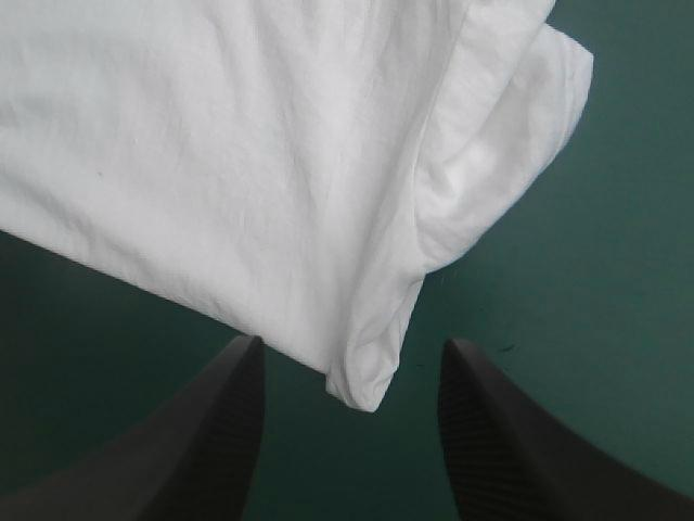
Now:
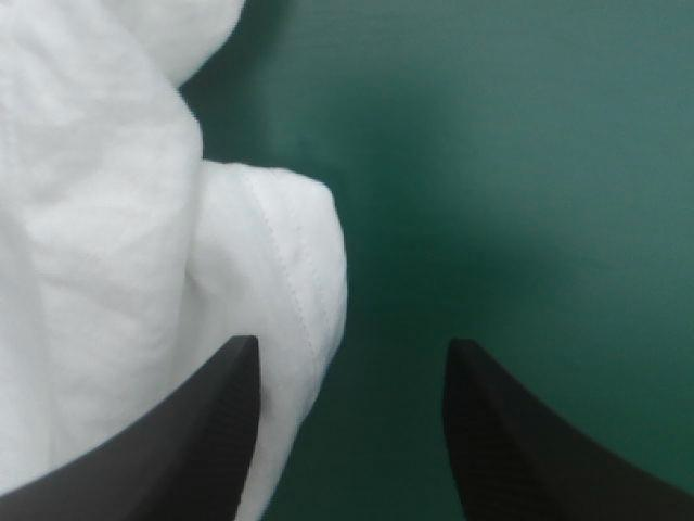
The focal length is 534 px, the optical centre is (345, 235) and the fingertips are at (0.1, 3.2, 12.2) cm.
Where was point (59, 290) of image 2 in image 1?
[466, 50]
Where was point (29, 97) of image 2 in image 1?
out of view
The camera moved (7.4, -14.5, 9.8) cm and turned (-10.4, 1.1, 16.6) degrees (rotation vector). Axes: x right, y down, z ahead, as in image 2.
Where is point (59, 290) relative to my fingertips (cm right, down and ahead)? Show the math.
Same point in image 1: (466, 50)
Lens distortion: small
Without the rotation = (466, 50) rotated by (10.4, -1.1, -16.6) degrees = (388, -94)
Disparity in y = -94 − 290 = -384 px
Pixels from centre = -94 − 235 = -329 px
Depth = (focal length × move down − pixels from centre × move ahead) ÷ disparity = (534 × (-14.5) − (-329) × 9.8) ÷ (-384) = (-7743 − (-3224.2)) ÷ (-384) = -4518.8 ÷ (-384) = 11.8 cm
Right of the camera = (x − centre x) × depth ÷ focal length = (59 − 345) × 11.8 ÷ 534 = -6.3 cm
Down from the camera = (y − centre y) × depth ÷ focal length = (290 − 235) × 11.8 ÷ 534 = 1.2 cm
From the fingertips = (right, down, depth) − fingertips = (-6.3, 1.2, 11.8) − (0.1, 3.2, 12.2) = (-6.4, -2.0, -0.4) cm
Between the fingers? no
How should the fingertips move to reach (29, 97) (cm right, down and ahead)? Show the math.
Same point in image 1: out of view, so can't triangulate
Depth by eye ≈ 11.0 cm
Right of the camera = (x − centre x) × depth ÷ focal length = (29 − 345) × 11.0 ÷ 534 = -6.5 cm
Down from the camera = (y − centre y) × depth ÷ focal length = (97 − 235) × 11.0 ÷ 534 = -2.8 cm
From the fingertips = (right, down, depth) − fingertips = (-6.5, -2.8, 11.0) − (0.1, 3.2, 12.2) = (-6.6, -6.0, -1.2) cm
Between the fingers? no
